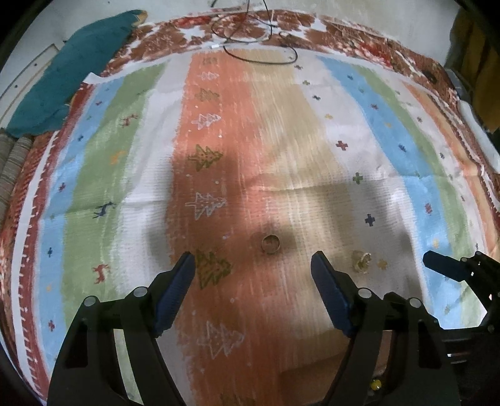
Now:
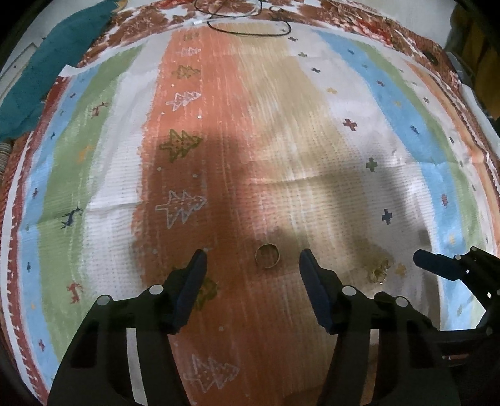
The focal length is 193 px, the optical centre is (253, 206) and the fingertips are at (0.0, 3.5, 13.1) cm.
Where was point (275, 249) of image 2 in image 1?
[277, 239]
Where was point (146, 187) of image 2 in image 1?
[177, 188]
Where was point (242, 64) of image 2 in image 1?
[254, 91]
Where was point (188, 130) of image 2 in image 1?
[211, 146]
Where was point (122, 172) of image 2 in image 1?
[155, 176]
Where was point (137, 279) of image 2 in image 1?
[166, 259]
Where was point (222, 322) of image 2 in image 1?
[233, 294]
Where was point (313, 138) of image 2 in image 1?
[310, 156]
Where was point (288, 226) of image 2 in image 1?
[287, 223]
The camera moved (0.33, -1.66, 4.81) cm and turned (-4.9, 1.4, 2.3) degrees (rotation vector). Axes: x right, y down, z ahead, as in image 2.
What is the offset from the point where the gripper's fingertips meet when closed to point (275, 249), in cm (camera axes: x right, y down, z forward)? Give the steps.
In image 1: (277, 239)
Lens distortion: small
Corrected for the turn = (277, 239) rotated by (4.9, -1.4, -2.3) degrees = (273, 221)
Parallax in y = 221 − 249 = -28 px
Pixels from centre = 221 − 206 = 15 px
Depth = (focal length × move down − pixels from centre × move ahead) ÷ parallax = (193 × (-1.66) − 15 × 4.81) ÷ (-28) = (-320.38 − 72.15) ÷ (-28) = -392.53 ÷ (-28) = 14.0 cm
Right of the camera = (x − centre x) × depth ÷ focal length = (275 − 253) × 14.0 ÷ 193 = 1.6 cm
Down from the camera = (y − centre y) × depth ÷ focal length = (249 − 206) × 14.0 ÷ 193 = 3.1 cm
From the fingertips = (right, down, depth) − fingertips = (1.6, 3.1, 14.0) − (0.0, 3.5, 13.1) = (1.6, -0.4, 0.9) cm
Between the fingers? maybe
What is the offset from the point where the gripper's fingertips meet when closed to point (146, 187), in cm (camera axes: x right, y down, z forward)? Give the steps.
In image 1: (177, 188)
Lens distortion: too large to triangulate
Estimated depth ≈ 15.0 cm
Right of the camera ≈ -9.4 cm
Down from the camera ≈ -1.7 cm
From the fingertips = (right, down, depth) − fingertips = (-9.4, -1.7, 15.0) − (0.0, 3.5, 13.1) = (-9.4, -5.2, 1.9) cm
Between the fingers? no
